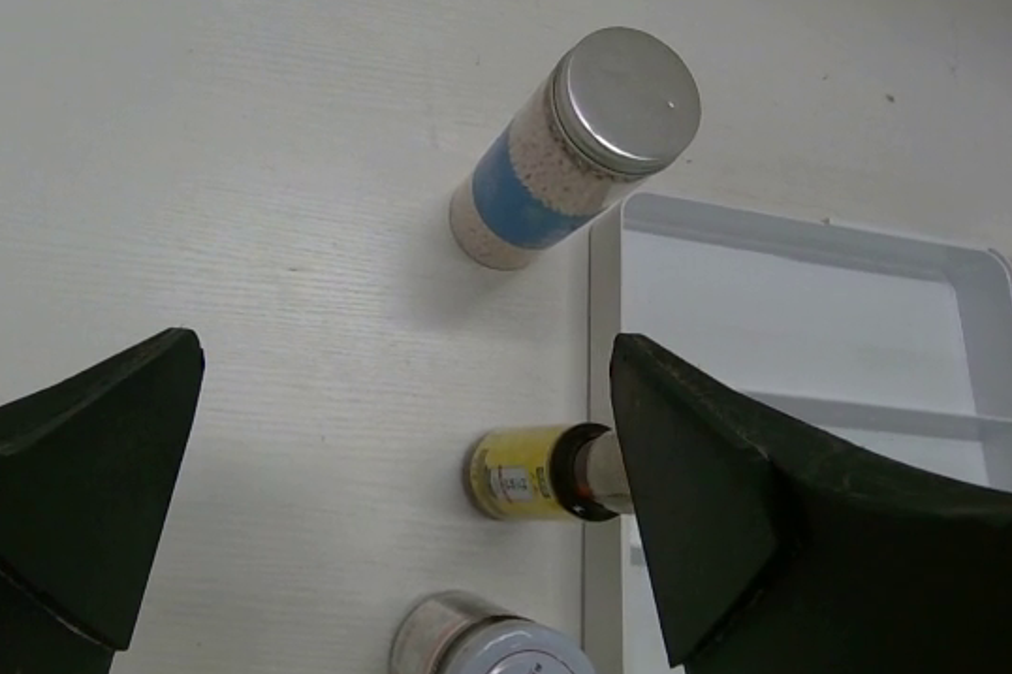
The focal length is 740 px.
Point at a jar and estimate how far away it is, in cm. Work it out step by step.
Pixel: (612, 117)
Edges: (525, 108), (616, 198)
Apparent span = √((616 − 525)² + (198 − 108)²) = 128 px
Real span ≈ 5.2 cm
Depth = focal length × real span ÷ apparent span = 740 × 5.2 ÷ 128 = 30.1 cm
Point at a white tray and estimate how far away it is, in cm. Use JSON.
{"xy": [883, 337], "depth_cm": 45.5}
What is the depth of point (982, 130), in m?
0.537
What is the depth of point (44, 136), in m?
0.366
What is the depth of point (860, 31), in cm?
53.3
